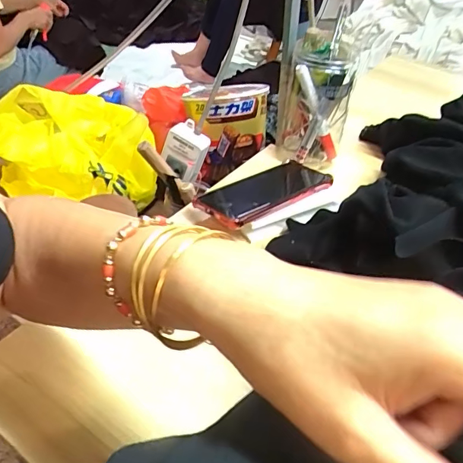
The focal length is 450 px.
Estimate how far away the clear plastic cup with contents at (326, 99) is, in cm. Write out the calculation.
Opposite edges: (331, 30), (300, 159)
True size: about 17.6 cm
Size in the image = sqrt((331 - 300)^2 + (159 - 30)^2) = 133 px
Distance = focal length * true size / size in the image = 450 * 17.6 / 133 = 59.5 cm
